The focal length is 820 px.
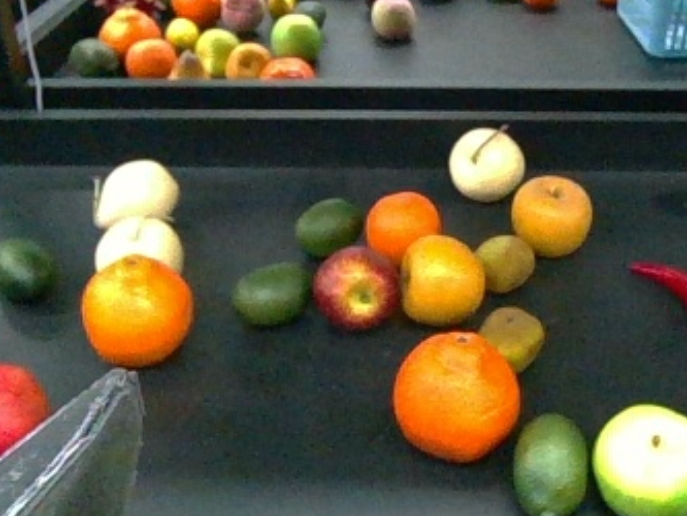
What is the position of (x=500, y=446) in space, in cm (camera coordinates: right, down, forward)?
(12.6, 15.1, 65.7)

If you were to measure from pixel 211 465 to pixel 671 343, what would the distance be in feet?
1.386

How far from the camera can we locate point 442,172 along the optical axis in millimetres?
1044

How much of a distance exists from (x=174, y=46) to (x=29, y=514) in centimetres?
148.3

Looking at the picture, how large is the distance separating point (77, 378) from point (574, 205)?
0.515 meters

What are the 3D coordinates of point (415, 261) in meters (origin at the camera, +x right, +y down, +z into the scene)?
(0.068, 0.002, 0.770)

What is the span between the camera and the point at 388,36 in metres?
1.504

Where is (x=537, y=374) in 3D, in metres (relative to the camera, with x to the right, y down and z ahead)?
(0.172, 0.103, 0.725)

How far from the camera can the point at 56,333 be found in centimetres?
81.4

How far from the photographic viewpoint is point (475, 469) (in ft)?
2.098

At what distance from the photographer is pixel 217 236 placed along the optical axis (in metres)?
0.940

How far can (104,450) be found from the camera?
9.0 centimetres

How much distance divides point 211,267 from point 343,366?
21.8 centimetres

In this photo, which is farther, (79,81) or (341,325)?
(79,81)

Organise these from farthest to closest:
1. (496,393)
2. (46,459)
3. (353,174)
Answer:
(353,174), (496,393), (46,459)

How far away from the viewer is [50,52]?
1.418 metres

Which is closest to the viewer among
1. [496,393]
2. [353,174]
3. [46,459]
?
[46,459]

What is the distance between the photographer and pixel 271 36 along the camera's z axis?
4.779ft

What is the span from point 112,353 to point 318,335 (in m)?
0.185

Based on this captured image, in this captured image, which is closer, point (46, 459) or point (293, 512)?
point (46, 459)

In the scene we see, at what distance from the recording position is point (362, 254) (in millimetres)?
774

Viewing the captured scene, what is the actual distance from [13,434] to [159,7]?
1183 mm

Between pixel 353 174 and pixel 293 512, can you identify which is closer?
pixel 293 512
